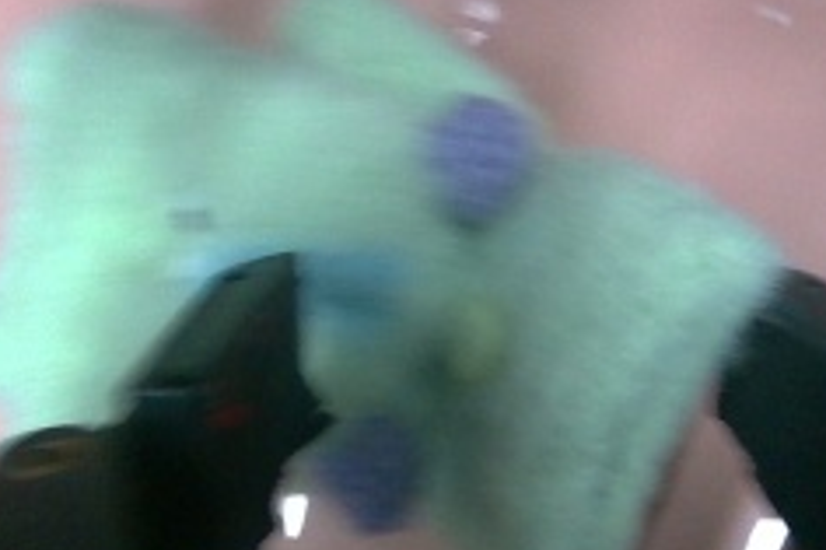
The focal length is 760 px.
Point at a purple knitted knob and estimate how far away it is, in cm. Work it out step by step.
Position in the image: (484, 155)
Opposite edges: (438, 195), (519, 113)
Apparent size = √((519 - 438)² + (195 - 113)²) = 115 px
Actual size ≈ 1.5 cm
Distance from the camera = focal length · actual size / apparent size = 760 · 1.5 / 115 = 9.9 cm
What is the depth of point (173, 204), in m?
0.110
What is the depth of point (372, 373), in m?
0.098
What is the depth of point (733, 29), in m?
0.135
